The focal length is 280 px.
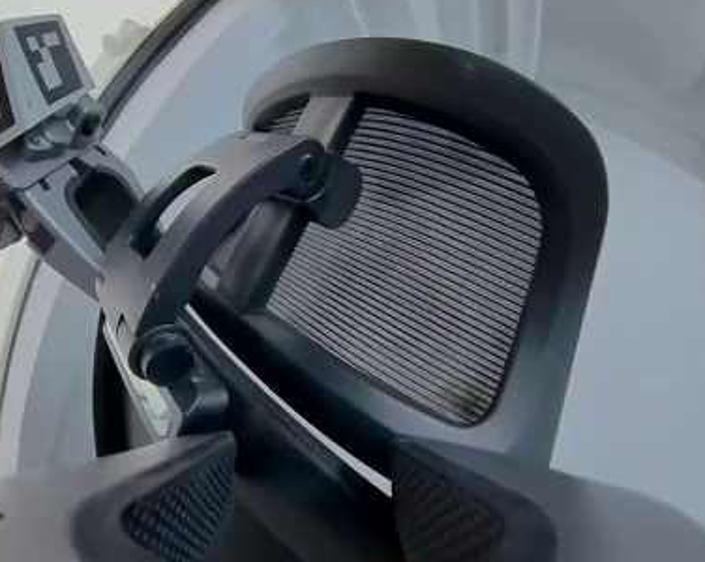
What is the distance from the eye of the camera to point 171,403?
8.3 centimetres

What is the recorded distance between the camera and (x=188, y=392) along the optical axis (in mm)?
83

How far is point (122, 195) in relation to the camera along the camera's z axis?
184 mm

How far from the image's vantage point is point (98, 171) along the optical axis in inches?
6.39

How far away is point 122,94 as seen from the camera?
508 millimetres

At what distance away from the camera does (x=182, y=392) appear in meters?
0.084

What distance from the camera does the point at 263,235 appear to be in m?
0.128

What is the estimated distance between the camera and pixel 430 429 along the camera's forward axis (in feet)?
0.321

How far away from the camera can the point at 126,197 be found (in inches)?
7.33
